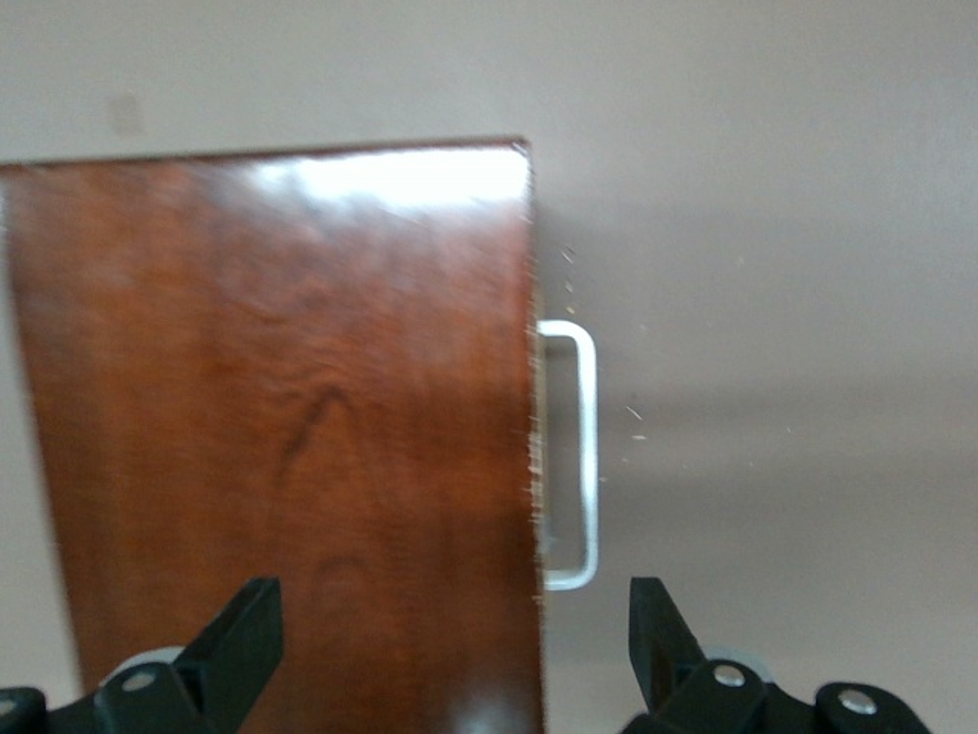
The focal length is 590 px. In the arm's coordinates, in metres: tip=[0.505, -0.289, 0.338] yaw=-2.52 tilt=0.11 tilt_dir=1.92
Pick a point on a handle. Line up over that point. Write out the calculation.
Handle: at (566, 580)
Going straight down, the gripper lands at: (481, 445)
Offset right in the picture: about 0.061 m
Offset up in the picture: about -0.194 m
Picture right, in the arm's axes = (cos(yaw), sin(yaw)) = (cos(-2.52), sin(-2.52)) = (-0.813, -0.582)
Picture up, in the arm's axes = (-sin(yaw), cos(yaw)) = (0.582, -0.813)
Move = offset right * picture right + offset up * picture up = 0.061 * (-0.813, -0.582) + (-0.194) * (0.582, -0.813) = (-0.163, 0.122) m
New position = tip + move = (0.505, -0.289) + (-0.163, 0.122) = (0.342, -0.167) m
Distance to move = sqrt((-0.163)^2 + 0.122^2) = 0.204 m
Lined up already (within 0.02 m)? 0.204 >= 0.02, so no
